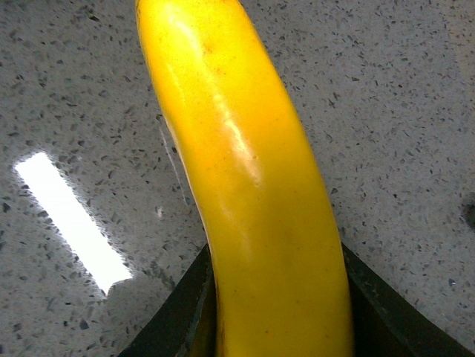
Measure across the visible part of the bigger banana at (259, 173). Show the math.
Physical span ≈ 3.3 cm
Edges: (192, 190), (315, 160)
Apparent span = √((315 - 192)² + (190 - 160)²) = 127 px
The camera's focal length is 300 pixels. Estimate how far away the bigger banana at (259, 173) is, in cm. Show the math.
Depth = focal length · physical span / apparent span = 300 · 3.3 / 127 = 7.8 cm
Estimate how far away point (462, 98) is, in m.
0.150
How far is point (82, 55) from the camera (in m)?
0.111
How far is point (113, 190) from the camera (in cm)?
10.9
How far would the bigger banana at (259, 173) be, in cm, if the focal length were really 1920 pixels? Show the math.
Depth = focal length · physical span / apparent span = 1920 · 3.3 / 127 = 49.9 cm
